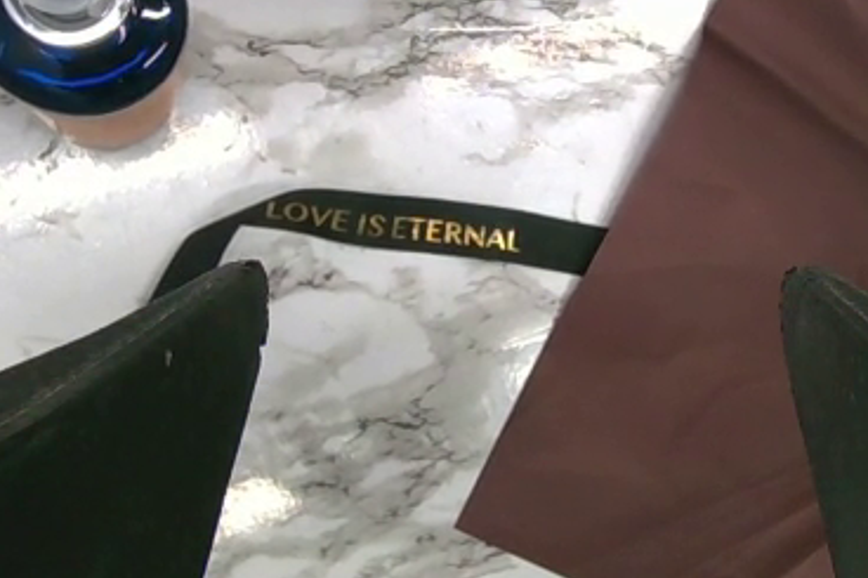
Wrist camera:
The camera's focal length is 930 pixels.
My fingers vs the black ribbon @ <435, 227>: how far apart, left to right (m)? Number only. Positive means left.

0.049

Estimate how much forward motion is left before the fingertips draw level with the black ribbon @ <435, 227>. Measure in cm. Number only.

16.6

